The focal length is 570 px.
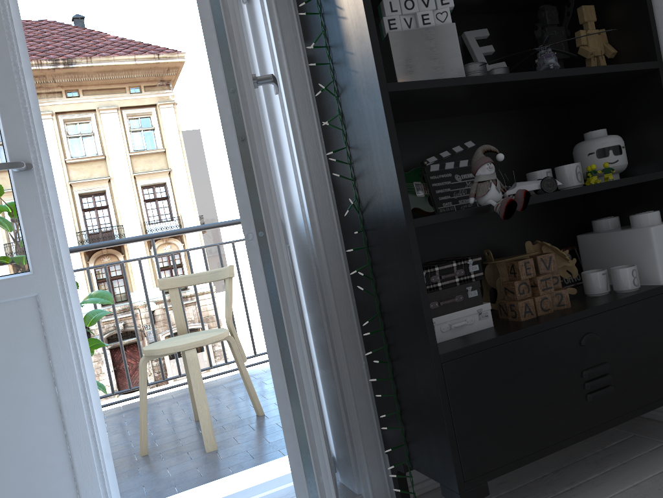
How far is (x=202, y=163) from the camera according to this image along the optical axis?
44327mm

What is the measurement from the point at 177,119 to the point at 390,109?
2387 centimetres

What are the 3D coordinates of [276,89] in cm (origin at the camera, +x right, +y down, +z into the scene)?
(-11, -33, 115)

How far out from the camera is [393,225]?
130cm

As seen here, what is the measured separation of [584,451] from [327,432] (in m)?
0.76

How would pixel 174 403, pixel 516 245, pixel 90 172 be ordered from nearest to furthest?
pixel 516 245
pixel 174 403
pixel 90 172

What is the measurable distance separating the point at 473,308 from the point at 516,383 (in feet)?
0.67

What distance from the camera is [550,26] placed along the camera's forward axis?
1718mm

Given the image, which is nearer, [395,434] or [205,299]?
[395,434]

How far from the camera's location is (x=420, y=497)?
1.62 meters

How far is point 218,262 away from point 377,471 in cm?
4369

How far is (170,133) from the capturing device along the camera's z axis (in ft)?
77.0

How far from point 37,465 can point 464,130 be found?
57.8 inches

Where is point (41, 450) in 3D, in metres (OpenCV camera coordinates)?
(-0.71, 0.48, 1.41)

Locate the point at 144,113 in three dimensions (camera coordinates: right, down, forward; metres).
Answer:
(-7.56, -5.66, 23.16)

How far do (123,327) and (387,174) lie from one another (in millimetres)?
22674

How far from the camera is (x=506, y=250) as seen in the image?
1769 mm

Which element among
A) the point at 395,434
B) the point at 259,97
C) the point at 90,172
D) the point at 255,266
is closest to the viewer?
the point at 255,266

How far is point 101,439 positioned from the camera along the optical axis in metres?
1.50

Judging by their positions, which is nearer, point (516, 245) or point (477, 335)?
point (477, 335)

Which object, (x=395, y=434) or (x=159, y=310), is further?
(x=159, y=310)

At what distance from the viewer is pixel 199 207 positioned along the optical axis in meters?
44.0

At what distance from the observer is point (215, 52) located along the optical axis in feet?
3.60
